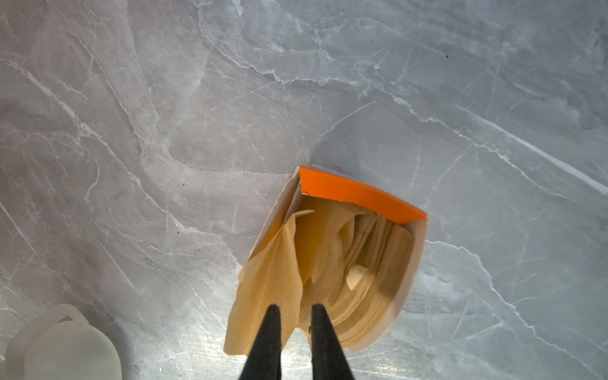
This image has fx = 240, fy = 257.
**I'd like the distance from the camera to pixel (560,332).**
19.0cm.

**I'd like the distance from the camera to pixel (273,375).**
6.5cm.

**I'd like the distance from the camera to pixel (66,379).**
19.9cm.

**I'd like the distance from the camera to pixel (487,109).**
19.2cm.

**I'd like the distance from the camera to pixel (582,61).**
18.2cm.

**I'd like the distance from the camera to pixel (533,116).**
18.8cm.

